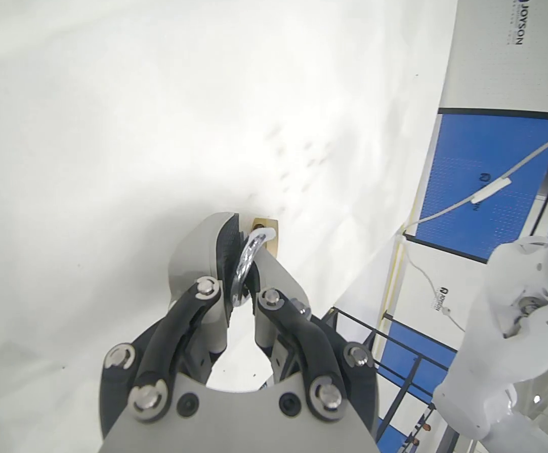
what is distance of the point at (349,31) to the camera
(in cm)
17.3 cm.
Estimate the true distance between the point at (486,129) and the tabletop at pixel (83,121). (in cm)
324.8 cm.
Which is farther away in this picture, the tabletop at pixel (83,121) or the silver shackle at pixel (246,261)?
The silver shackle.
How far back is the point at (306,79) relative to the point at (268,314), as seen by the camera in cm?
7.0 cm.
